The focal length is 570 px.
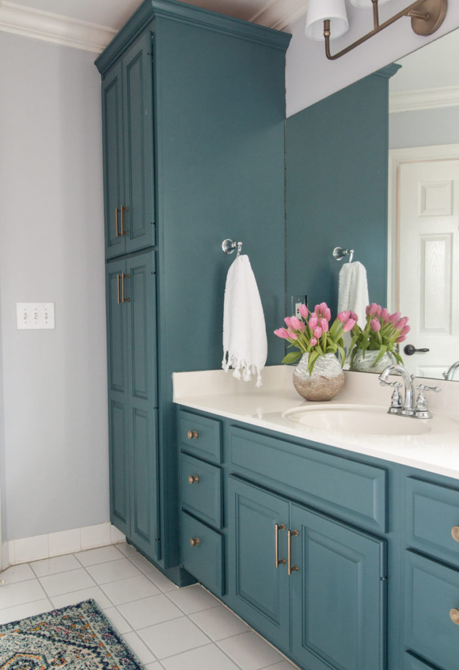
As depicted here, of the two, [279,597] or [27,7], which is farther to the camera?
[27,7]

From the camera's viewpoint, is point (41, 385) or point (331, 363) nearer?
point (331, 363)

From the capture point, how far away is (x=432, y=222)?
1765mm

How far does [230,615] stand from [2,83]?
7.64 feet

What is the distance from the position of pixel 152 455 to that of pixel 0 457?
0.72 metres

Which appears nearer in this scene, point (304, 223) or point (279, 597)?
point (279, 597)

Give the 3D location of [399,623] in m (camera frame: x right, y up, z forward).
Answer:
(0.37, -0.63, 1.25)

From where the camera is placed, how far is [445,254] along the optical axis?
5.69 ft

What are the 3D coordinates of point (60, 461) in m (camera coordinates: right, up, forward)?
(-0.77, -0.58, 2.61)

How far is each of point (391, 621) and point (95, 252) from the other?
1999 mm

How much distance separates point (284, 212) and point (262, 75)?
0.57 metres

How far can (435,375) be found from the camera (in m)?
1.79

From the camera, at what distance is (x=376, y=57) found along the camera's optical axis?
1.97 metres

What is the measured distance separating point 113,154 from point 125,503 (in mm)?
1545

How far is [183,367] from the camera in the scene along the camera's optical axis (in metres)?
2.24

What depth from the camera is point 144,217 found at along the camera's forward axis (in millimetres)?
2254

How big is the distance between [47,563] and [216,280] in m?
1.45

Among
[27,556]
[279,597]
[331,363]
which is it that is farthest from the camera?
[27,556]

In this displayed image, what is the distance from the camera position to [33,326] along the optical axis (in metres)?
2.54

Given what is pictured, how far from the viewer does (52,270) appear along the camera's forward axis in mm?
2576

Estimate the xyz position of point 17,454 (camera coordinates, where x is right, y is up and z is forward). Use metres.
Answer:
(-0.93, -0.52, 2.52)

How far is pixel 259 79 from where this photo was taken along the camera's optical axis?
2.37 meters

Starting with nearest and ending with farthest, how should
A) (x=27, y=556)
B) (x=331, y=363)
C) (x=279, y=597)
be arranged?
(x=279, y=597), (x=331, y=363), (x=27, y=556)
